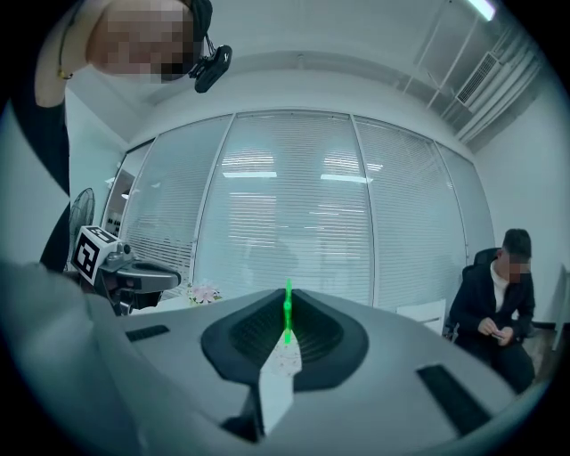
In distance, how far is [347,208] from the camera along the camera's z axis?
775 mm

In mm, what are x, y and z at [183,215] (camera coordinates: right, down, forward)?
(-708, -69, 792)

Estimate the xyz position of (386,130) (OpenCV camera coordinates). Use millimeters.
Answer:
(936, -895, 923)

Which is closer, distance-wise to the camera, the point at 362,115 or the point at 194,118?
the point at 362,115

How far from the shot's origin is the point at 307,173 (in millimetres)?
838

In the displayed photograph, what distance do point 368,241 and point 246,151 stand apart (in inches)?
40.35

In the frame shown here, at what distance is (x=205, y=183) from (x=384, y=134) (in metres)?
1.538

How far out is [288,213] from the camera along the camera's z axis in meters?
0.781

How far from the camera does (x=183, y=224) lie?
778mm

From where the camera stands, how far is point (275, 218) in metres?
0.776

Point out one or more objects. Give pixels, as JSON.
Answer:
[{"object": "stick", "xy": [288, 312]}]

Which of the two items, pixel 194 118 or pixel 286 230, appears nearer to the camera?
pixel 286 230

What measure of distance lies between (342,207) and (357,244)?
24.1cm

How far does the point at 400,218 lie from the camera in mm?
738

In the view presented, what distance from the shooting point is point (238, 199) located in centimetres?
80.9

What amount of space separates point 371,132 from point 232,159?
1.191 metres

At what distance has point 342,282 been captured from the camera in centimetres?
68.6
